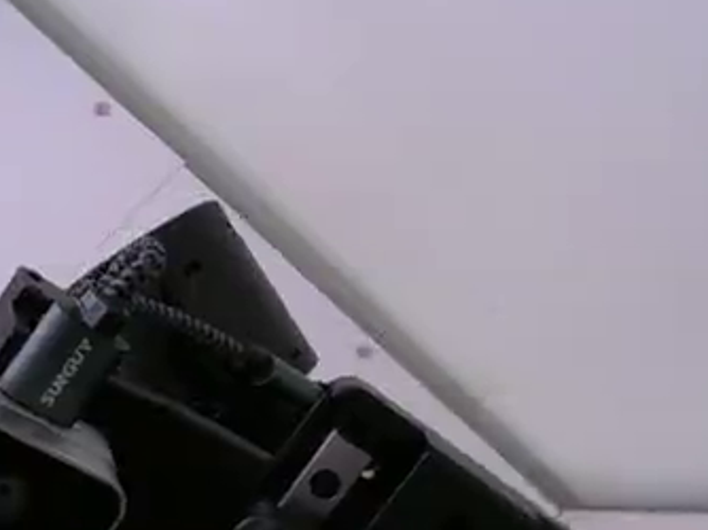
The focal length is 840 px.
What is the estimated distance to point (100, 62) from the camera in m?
1.004

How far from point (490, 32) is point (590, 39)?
0.073 meters

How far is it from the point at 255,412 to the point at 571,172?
1.537ft

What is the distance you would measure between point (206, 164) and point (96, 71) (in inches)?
7.43

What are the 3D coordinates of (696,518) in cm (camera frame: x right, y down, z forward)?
(31.9, 23.9, 80.5)

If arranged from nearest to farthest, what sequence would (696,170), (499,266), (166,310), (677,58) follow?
(166,310) < (677,58) < (696,170) < (499,266)

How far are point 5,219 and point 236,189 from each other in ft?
0.891

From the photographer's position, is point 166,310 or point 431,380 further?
point 431,380

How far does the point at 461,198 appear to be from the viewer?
0.739 m

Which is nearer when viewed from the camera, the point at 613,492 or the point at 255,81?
the point at 255,81

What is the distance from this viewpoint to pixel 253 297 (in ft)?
0.753

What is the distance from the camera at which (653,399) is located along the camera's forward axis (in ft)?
2.491

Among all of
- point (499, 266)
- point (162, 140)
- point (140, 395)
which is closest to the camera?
point (140, 395)

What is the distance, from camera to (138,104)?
40.13 inches

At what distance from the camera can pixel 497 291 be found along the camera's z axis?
79.9cm

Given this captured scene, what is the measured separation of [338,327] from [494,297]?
22.9 centimetres

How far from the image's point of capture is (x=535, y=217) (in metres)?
0.694

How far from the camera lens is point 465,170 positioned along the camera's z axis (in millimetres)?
708

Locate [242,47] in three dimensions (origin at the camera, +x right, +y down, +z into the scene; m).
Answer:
(-0.106, -0.203, 0.789)

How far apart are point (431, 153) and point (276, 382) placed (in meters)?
0.525

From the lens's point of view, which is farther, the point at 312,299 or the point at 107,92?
the point at 107,92

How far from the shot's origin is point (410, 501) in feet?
0.509

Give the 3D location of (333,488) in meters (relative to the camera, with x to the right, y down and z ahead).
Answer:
(-0.004, 0.044, 0.160)
